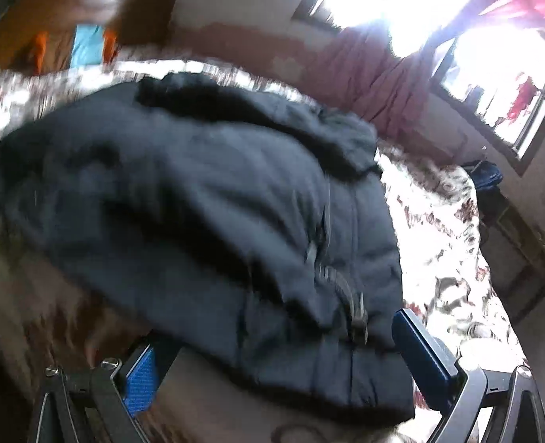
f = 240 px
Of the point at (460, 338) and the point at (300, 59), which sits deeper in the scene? The point at (300, 59) is the farther one.
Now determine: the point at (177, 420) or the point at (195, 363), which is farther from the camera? The point at (195, 363) is the farther one.
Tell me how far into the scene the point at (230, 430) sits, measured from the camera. Depth: 8.3 centimetres.
